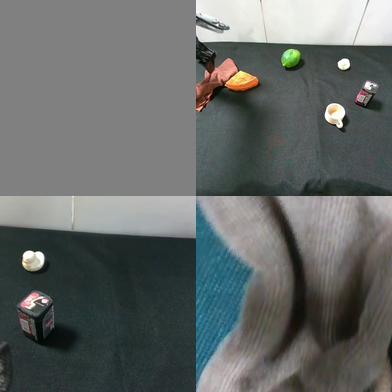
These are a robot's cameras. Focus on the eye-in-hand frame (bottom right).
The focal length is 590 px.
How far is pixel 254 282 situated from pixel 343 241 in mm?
35

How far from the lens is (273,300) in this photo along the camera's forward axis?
19.7 cm

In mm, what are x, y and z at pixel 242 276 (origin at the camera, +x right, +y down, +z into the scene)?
(-20, -7, 232)

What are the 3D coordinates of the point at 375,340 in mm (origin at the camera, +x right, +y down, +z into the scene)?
(27, 15, 203)

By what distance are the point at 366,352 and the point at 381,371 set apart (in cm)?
1.6

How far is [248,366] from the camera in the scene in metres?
0.207

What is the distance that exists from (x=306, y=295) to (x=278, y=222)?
1.19 inches

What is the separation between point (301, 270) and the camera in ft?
0.636

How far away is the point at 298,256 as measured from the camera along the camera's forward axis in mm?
191

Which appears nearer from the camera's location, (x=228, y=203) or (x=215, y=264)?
(x=228, y=203)

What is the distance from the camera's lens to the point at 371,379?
21.2 cm

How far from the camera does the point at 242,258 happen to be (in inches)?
7.36

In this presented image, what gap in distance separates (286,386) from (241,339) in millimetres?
23

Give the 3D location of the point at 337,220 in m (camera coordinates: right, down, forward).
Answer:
(0.013, -0.022, 0.179)

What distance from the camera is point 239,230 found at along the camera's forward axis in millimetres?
180

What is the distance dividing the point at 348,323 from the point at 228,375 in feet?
0.150

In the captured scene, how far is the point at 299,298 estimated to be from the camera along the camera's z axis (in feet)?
0.660

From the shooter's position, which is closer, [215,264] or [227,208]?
[227,208]

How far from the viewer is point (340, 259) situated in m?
0.190
